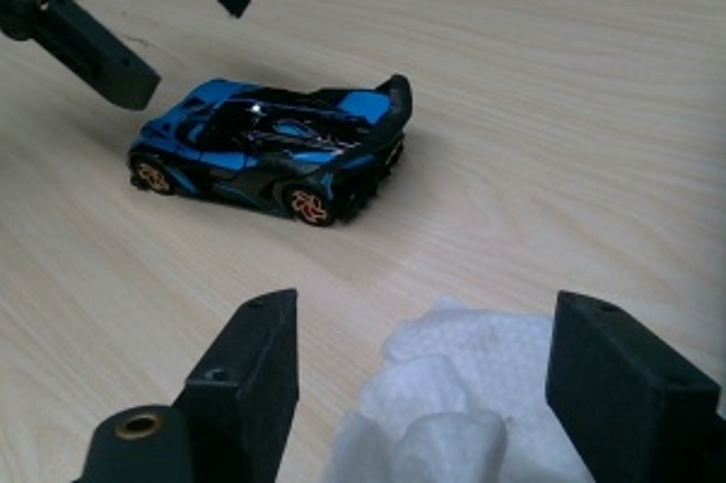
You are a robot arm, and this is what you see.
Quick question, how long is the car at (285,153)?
0.129 metres

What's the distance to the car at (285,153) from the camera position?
0.217 metres

